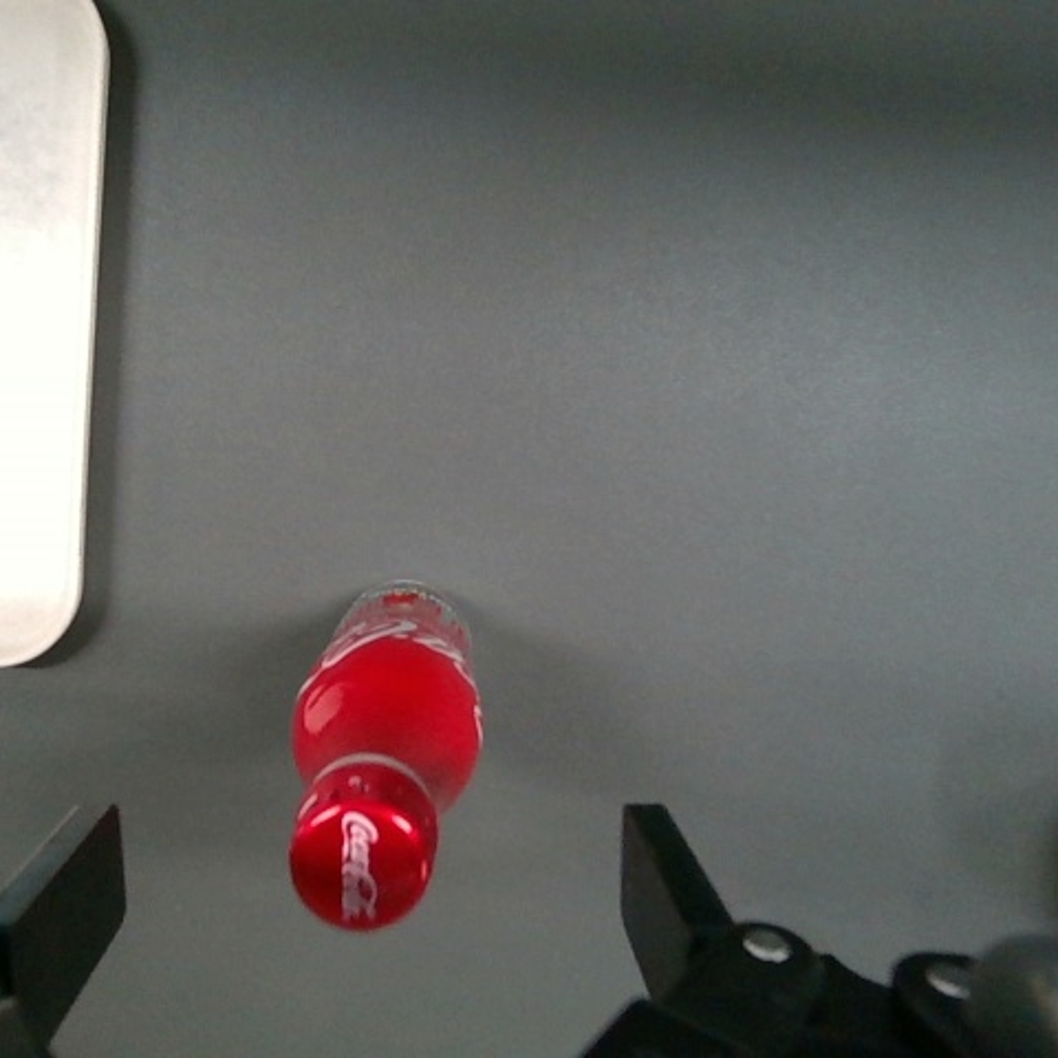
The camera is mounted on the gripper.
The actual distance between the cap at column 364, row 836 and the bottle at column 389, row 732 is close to 4 cm.
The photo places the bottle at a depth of 19 cm.
